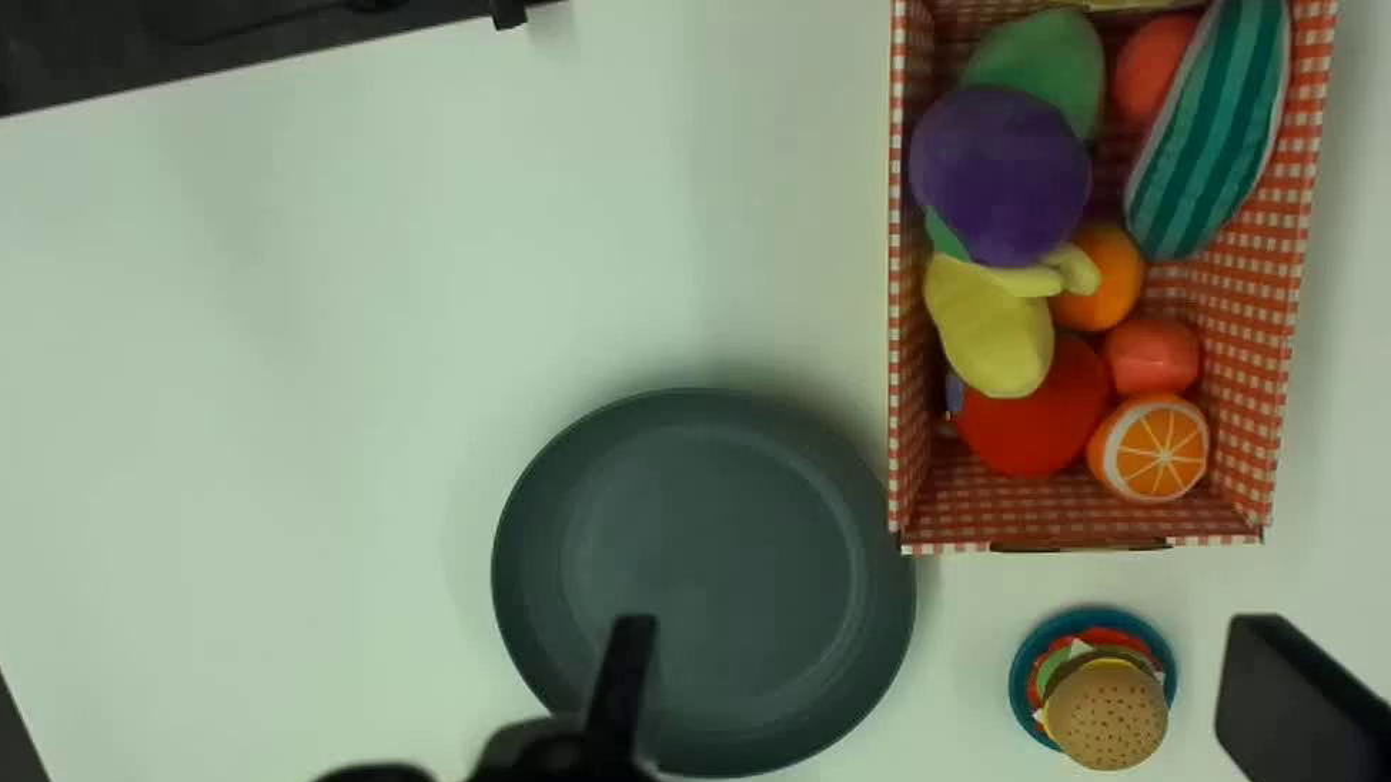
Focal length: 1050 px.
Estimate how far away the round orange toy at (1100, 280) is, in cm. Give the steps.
Real span ≈ 5.4 cm
Opposite edges: (1082, 331), (1120, 227)
Span in the image = sqrt((1120 - 1082)^2 + (331 - 227)^2) = 111 px
Depth = focal length * real span / span in the image = 1050 * 5.4 / 111 = 51.1 cm
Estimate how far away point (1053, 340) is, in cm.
53.1
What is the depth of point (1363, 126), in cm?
53.2
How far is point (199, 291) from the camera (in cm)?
61.6
